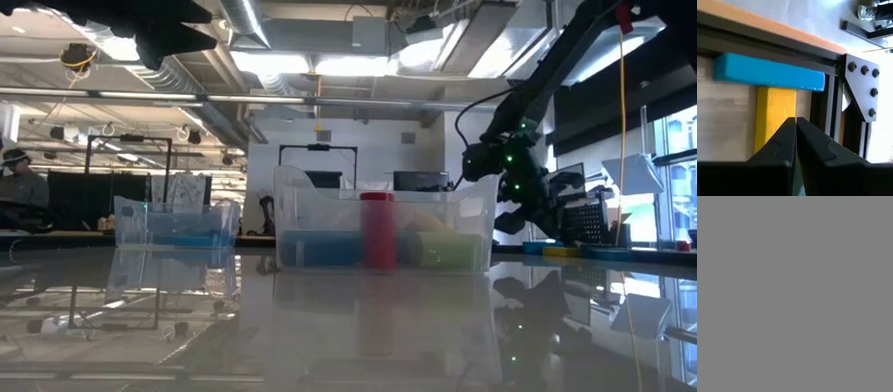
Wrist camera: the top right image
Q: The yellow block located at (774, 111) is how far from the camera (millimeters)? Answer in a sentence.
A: The z-distance from the camera to the yellow block located at (774, 111) is 129 mm.
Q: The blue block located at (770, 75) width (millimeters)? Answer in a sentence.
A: For the blue block located at (770, 75), the width is 17 mm.
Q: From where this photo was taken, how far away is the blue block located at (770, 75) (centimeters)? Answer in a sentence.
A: From where the picture was taken, the blue block located at (770, 75) is about 12 cm away.
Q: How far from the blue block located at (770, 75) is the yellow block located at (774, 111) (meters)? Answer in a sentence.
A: As the crow flies, the yellow block located at (774, 111) to the blue block located at (770, 75) is 0.03 m.
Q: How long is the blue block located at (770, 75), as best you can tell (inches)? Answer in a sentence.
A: The true length of the blue block located at (770, 75), not its pixel size, is 3 in.
